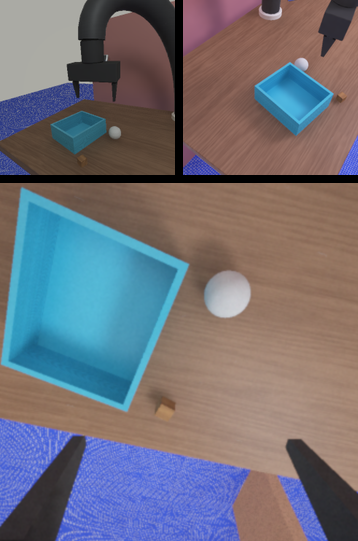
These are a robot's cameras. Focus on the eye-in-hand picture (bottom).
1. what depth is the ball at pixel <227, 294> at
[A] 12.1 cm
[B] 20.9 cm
B
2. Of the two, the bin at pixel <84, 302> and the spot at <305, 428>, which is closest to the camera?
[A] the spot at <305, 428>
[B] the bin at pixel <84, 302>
B
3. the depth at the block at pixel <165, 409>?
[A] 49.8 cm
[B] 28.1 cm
B
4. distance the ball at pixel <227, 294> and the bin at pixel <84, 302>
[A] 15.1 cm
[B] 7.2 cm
A
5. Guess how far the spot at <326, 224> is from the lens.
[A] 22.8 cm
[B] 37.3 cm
A
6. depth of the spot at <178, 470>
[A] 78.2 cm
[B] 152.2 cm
B
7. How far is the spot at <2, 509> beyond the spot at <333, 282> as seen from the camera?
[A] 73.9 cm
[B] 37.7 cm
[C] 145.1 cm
C
